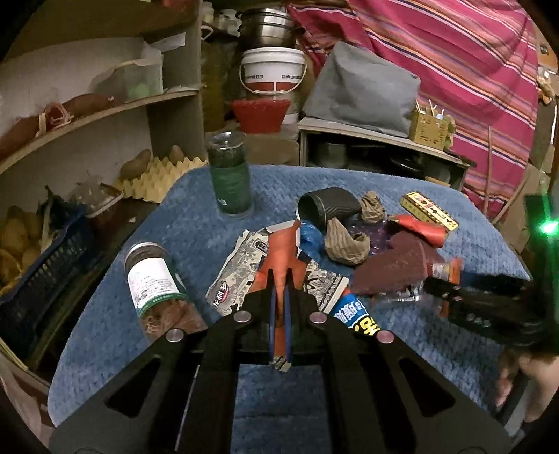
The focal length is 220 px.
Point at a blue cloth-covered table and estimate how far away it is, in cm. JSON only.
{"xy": [196, 227], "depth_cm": 30.6}
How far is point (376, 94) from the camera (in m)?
0.677
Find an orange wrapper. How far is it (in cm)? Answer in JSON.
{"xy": [281, 254], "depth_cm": 11.7}
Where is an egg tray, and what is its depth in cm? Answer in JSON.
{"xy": [153, 174], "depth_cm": 63.4}
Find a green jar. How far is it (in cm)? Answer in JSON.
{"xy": [230, 174], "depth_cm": 27.2}
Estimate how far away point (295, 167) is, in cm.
45.8
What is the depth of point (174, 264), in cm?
24.4
